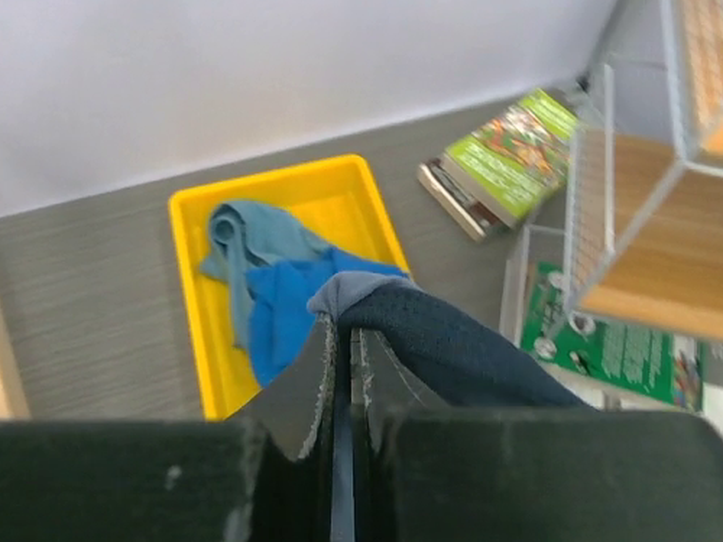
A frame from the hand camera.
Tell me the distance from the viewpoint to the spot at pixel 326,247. Roughly 67.1 centimetres from the viewpoint.
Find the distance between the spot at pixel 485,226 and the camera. Around 72.4 centimetres.
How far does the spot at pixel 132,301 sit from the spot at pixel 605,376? My estimate is 54.4 centimetres.
